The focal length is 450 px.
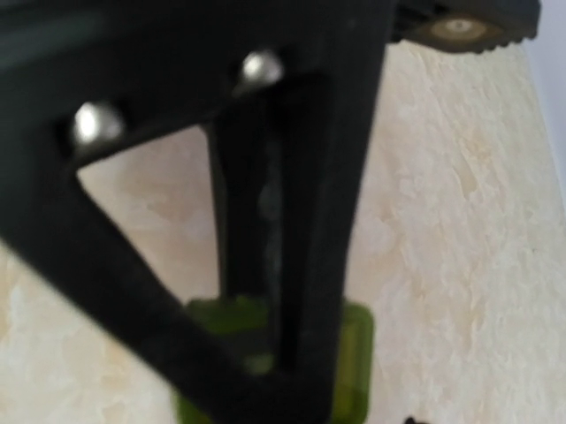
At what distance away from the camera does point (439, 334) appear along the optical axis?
29.6 centimetres

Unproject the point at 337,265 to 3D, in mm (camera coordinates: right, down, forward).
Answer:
(10, 9, 72)

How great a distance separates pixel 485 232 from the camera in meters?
0.356

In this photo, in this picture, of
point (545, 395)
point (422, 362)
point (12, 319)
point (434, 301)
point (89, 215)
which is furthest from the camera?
point (545, 395)

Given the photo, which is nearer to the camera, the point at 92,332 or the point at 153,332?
the point at 153,332

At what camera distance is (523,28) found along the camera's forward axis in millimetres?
108

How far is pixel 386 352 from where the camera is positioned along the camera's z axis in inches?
10.50

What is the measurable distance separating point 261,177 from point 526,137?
1.464 feet

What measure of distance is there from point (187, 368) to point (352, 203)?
35 millimetres

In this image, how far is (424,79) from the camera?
0.367 m

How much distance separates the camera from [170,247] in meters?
0.214

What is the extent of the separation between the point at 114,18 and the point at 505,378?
37.6cm

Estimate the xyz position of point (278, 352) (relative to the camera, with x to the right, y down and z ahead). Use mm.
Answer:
(0, 25, 77)

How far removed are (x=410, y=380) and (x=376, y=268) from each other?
75 mm

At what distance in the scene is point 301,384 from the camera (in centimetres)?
7.4

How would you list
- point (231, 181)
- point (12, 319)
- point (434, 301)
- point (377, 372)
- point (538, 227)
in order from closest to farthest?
point (231, 181)
point (12, 319)
point (377, 372)
point (434, 301)
point (538, 227)

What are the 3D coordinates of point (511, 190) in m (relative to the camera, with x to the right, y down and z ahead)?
(0.221, -0.021, 0.399)

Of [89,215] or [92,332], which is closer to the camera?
[89,215]

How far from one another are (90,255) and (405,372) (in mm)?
260

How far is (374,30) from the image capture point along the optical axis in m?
0.059

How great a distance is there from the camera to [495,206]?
0.375 metres

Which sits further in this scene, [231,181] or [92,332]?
[92,332]

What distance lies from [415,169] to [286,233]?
274mm
